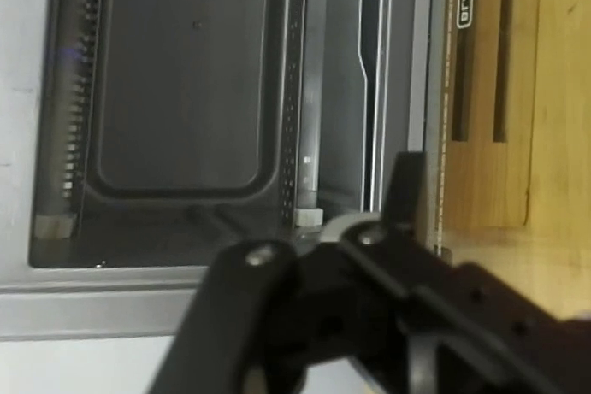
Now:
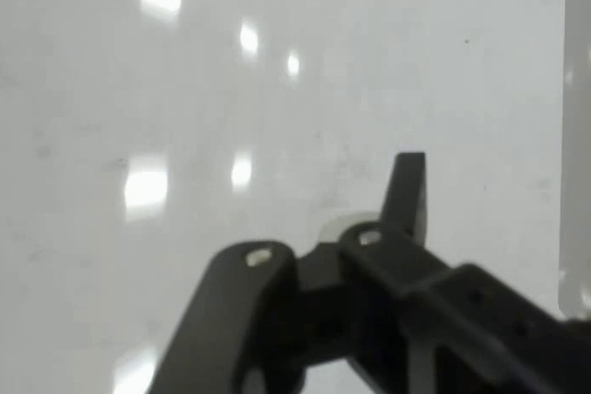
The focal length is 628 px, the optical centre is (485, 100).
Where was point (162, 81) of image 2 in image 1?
out of view
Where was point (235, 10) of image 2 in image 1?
out of view
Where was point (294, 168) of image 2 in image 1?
out of view
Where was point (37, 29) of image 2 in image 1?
out of view
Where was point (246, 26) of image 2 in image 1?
out of view
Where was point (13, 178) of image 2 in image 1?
out of view
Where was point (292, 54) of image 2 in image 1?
out of view
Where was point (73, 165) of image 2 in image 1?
out of view
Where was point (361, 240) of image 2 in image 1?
on the gripper
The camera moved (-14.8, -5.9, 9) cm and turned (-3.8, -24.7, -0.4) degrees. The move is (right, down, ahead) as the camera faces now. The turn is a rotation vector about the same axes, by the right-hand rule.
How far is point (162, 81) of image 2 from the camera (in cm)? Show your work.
In image 1: out of view, so can't triangulate
Depth ≈ 62.4 cm
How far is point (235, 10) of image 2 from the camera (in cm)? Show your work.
In image 1: out of view, so can't triangulate
Depth ≈ 63.8 cm
